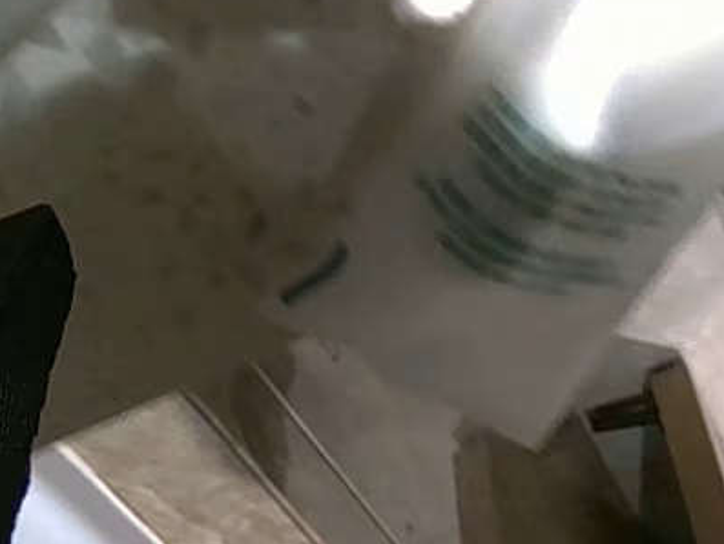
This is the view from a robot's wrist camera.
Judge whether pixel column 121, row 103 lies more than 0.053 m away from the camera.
yes
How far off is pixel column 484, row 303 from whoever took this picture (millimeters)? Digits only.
127
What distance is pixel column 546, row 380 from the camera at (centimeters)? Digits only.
13
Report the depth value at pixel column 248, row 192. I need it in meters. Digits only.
0.14
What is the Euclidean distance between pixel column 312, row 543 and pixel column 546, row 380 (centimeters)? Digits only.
45
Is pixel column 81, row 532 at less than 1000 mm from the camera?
yes
